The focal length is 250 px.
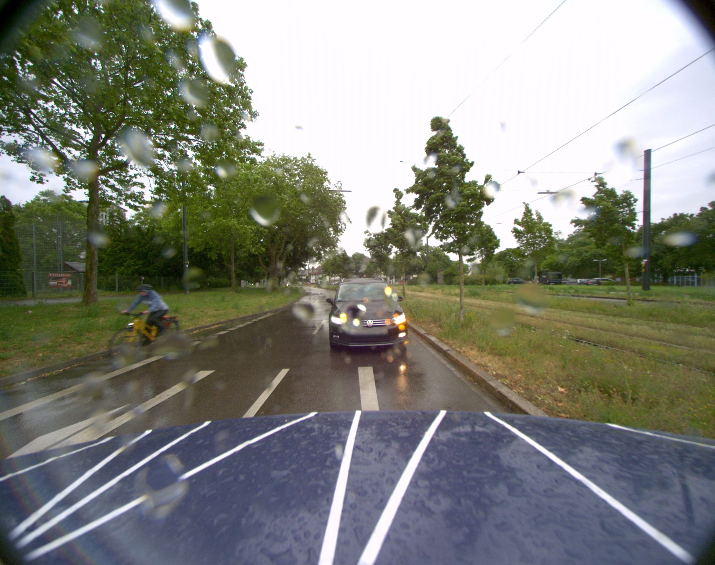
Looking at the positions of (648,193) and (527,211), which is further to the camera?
(648,193)

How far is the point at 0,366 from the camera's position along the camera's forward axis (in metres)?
4.71

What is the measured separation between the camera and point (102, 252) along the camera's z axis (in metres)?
20.6

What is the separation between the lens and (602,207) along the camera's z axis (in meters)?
11.4

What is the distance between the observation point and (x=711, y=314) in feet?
27.9

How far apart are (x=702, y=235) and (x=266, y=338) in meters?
44.4

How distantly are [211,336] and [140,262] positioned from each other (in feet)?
63.5

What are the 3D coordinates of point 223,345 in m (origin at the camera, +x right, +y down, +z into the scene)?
(-3.80, 1.69, 7.03)

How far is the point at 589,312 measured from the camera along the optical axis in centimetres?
1120

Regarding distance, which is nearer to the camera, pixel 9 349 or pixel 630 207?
pixel 9 349

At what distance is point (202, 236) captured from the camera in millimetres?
19372

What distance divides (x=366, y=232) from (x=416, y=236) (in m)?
7.45

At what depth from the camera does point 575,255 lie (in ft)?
172

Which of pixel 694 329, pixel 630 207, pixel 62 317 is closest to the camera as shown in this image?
pixel 694 329

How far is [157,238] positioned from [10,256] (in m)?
11.5

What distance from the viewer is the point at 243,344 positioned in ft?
22.9

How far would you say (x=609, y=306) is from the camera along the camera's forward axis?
12.5 m

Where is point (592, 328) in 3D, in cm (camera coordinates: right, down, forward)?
(715, 133, 770)

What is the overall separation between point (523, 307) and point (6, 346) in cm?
1870

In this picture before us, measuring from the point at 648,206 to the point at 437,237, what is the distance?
24480mm

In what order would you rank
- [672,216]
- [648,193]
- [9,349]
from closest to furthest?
[9,349]
[648,193]
[672,216]

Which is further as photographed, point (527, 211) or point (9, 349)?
point (527, 211)

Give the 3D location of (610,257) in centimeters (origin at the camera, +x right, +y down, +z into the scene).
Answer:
(1201, -132, 1199)
